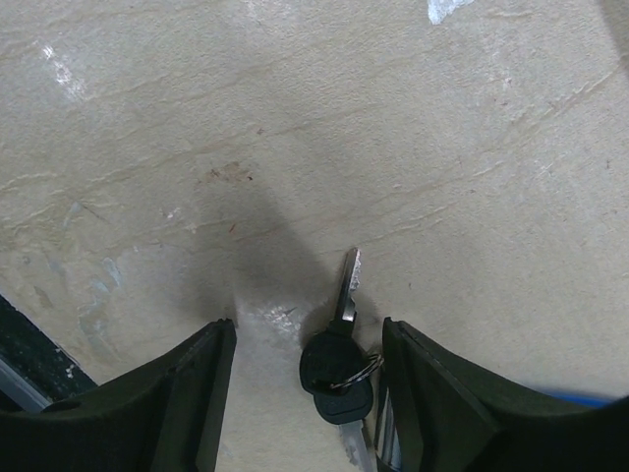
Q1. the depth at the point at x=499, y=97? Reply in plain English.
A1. I'd say 13.7 centimeters.

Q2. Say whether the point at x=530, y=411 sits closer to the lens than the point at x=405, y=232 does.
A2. Yep

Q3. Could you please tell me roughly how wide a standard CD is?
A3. A standard CD is about 12 centimetres across.

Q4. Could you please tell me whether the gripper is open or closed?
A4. It is open.

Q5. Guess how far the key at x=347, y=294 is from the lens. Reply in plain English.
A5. Somewhere near 15.5 centimeters.

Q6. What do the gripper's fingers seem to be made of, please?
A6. They seem to be made of black plastic or rubber.

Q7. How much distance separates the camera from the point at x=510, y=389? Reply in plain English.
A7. 7.9 centimeters from the camera.

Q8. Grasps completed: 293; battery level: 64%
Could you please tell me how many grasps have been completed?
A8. 293 grasps

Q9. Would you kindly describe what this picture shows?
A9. Two black-headed keys on a metal ring lie on a scuffed beige surface between the black fingers of a gripper, with a dark object at the left edge and a bit of something blue at the lower right.

